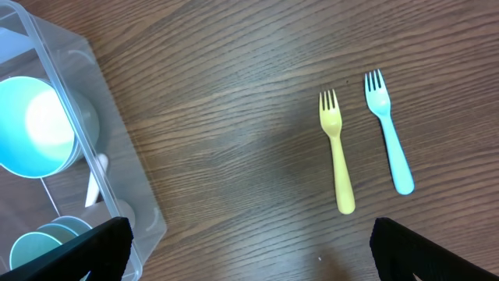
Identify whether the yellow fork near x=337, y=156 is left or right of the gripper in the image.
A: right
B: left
A
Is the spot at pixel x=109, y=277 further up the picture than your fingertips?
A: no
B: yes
A
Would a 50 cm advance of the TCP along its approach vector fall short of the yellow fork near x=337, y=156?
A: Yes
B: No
B
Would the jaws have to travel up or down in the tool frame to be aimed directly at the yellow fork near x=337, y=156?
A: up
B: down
B
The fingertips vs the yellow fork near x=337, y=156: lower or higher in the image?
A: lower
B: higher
A
